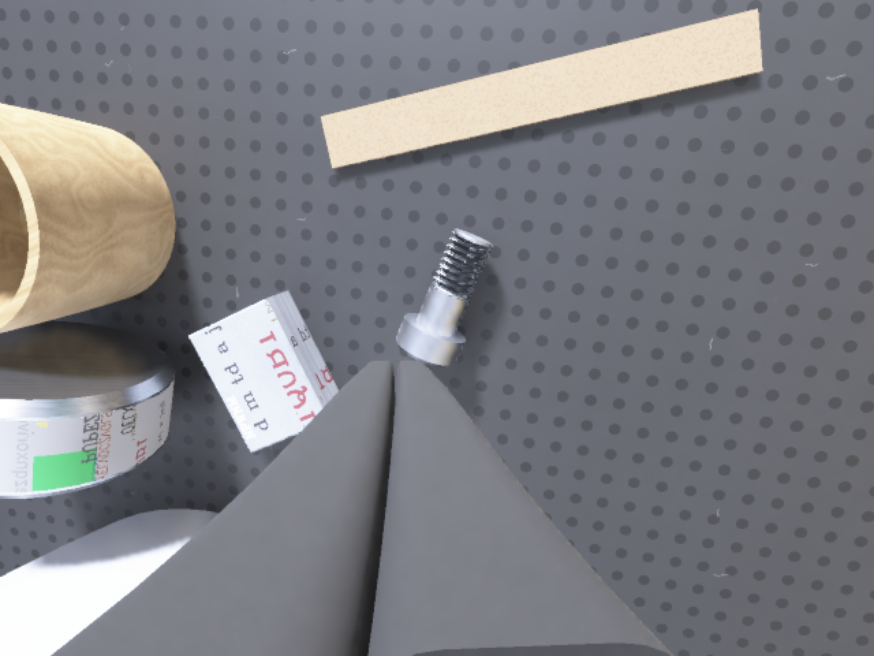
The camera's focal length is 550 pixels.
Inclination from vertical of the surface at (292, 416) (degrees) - 90 degrees
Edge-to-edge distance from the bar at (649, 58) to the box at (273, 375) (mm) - 53 millimetres
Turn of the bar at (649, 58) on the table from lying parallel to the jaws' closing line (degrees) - 10 degrees
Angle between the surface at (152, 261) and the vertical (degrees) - 3 degrees
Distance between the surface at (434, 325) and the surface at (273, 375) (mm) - 67 millimetres
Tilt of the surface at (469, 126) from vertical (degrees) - 90 degrees
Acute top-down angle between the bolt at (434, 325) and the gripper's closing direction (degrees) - 67 degrees
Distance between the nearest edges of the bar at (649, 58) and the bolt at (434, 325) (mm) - 32 millimetres
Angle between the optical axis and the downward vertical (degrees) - 16 degrees
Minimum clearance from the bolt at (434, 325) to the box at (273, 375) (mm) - 37 millimetres
